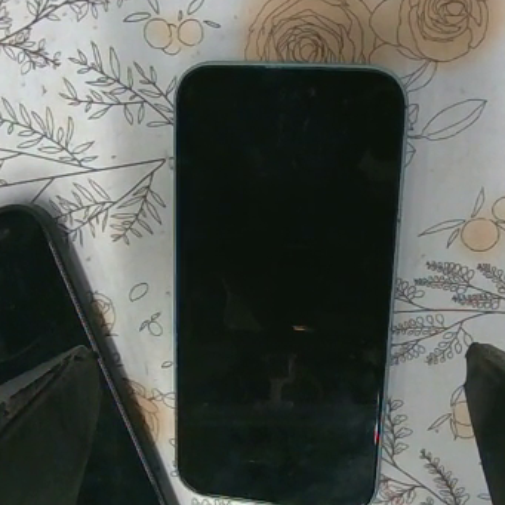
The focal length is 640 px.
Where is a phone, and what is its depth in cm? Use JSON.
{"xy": [289, 132], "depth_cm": 19.3}
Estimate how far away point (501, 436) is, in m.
0.12
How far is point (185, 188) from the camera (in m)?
0.20
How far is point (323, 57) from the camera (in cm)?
19.7
